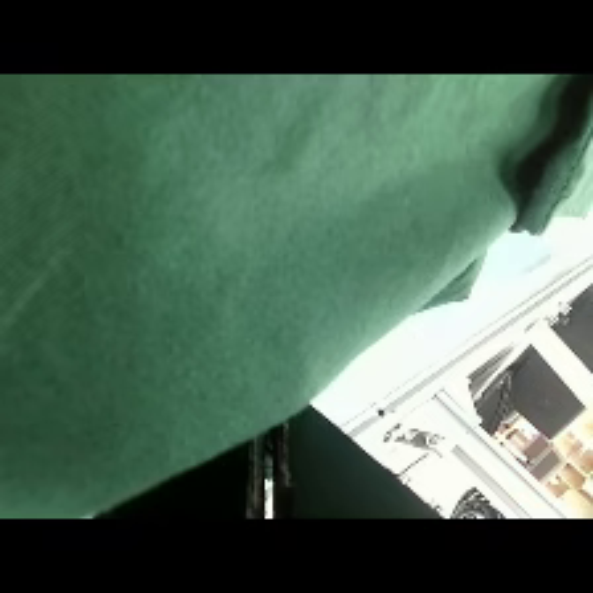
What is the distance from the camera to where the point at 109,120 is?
0.252 feet
